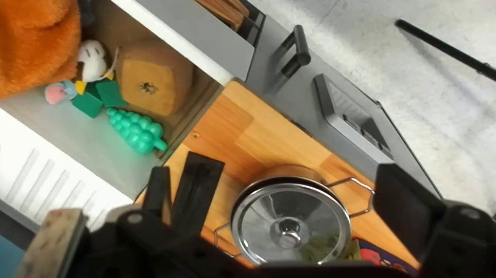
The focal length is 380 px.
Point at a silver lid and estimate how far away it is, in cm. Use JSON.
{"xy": [290, 225], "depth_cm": 31.7}
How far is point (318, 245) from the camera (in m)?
0.321
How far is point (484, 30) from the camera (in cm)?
77.3
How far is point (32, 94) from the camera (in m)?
0.407
